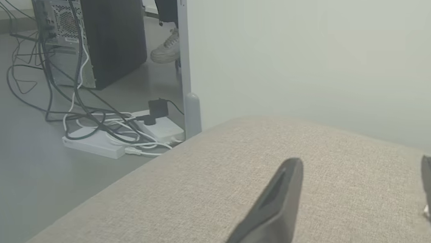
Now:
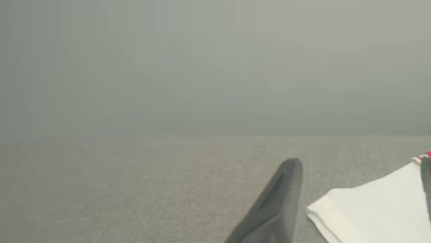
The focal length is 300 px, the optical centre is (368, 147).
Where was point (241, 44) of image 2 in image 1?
[397, 100]
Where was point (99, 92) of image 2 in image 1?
[299, 104]
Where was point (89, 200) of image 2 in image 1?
[349, 151]
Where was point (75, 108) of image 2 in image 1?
[280, 109]
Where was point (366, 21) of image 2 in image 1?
out of view
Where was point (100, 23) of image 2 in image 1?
[323, 67]
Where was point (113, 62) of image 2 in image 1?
[318, 90]
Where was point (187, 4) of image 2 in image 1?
[377, 69]
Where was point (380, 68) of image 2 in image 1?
out of view
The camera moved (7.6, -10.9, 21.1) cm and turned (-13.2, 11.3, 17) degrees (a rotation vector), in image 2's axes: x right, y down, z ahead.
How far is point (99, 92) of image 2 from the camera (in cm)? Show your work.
Same point in image 1: (299, 104)
Lens distortion: too large to triangulate
Depth by eye ≈ 48.5 cm
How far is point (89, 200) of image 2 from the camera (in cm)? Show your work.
Same point in image 1: (349, 151)
Lens distortion: too large to triangulate
Depth by eye ≈ 20.6 cm
